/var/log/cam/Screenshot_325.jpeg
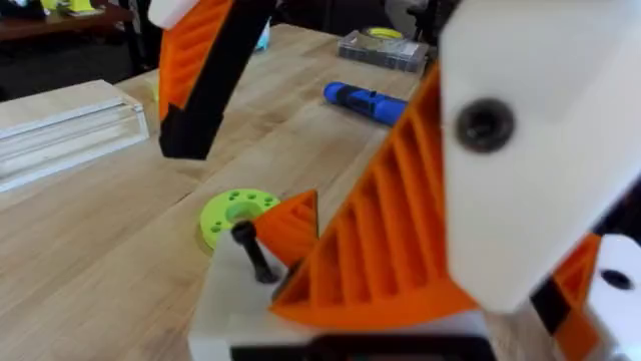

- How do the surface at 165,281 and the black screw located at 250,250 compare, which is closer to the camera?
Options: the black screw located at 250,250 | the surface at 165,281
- the black screw located at 250,250
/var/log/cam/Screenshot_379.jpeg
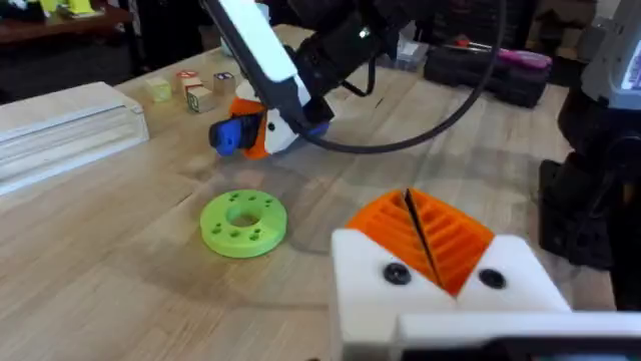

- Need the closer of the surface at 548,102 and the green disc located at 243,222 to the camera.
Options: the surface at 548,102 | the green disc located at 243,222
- the green disc located at 243,222
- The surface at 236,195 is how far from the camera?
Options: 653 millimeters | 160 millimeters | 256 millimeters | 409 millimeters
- 409 millimeters
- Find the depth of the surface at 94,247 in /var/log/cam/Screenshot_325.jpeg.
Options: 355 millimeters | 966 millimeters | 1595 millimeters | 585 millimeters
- 355 millimeters
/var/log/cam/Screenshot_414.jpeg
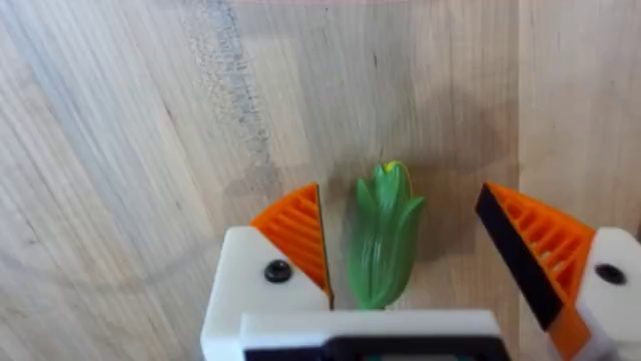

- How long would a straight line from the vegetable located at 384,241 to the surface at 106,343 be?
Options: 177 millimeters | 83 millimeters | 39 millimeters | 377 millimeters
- 177 millimeters
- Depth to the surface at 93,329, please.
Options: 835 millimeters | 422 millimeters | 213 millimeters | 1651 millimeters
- 213 millimeters
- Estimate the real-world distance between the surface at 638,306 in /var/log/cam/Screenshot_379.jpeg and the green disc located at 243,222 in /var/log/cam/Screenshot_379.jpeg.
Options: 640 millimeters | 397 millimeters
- 397 millimeters
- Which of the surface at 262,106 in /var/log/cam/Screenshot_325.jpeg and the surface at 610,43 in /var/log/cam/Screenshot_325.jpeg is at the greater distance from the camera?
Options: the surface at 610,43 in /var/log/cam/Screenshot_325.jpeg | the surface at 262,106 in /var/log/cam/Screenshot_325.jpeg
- the surface at 262,106 in /var/log/cam/Screenshot_325.jpeg
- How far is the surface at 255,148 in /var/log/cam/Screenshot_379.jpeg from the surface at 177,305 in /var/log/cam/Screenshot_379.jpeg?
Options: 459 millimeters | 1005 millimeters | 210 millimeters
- 210 millimeters
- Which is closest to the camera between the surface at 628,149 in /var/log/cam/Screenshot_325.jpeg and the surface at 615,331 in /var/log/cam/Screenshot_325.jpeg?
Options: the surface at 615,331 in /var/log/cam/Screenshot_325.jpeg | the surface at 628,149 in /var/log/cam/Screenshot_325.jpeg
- the surface at 628,149 in /var/log/cam/Screenshot_325.jpeg
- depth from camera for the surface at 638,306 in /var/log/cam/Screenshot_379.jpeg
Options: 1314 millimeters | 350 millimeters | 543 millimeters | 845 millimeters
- 350 millimeters
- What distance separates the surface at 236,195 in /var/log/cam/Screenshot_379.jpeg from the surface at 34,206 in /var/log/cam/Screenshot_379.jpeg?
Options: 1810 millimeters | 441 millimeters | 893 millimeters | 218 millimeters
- 218 millimeters
